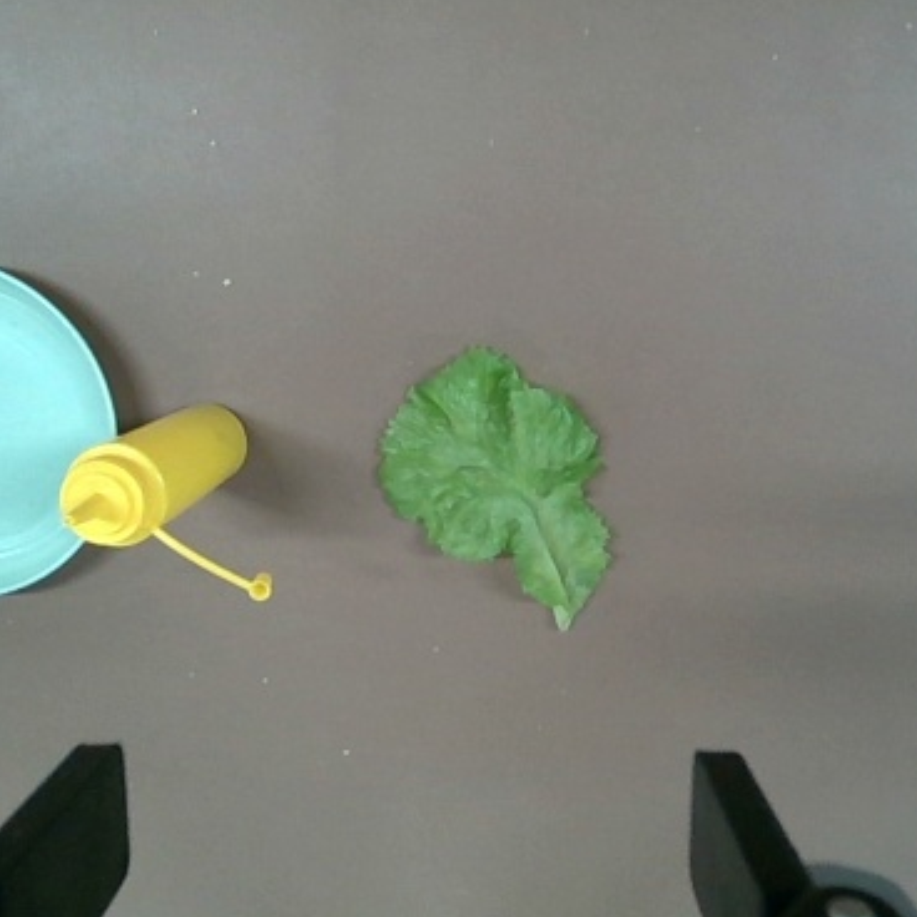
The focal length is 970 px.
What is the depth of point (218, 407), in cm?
55.5
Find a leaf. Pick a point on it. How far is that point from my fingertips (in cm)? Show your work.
Where the fingertips would meet: pixel (418, 773), depth ≈ 16.4 cm
Leaf: pixel (489, 457), depth ≈ 55.0 cm
Ahead = object depth − fingertip depth = 55.0 − 16.4 = 38.6 cm
Right of the fingertips ≈ 1.5 cm
Down from the fingertips ≈ -4.0 cm
Total distance = √(ahead² + right² + down²) = √(38.6² + 1.5² + (-4.0)²) = 38.8 cm
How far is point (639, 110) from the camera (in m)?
0.525
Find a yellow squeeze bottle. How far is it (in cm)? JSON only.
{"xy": [140, 479], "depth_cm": 41.8}
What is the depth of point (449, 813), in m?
0.599
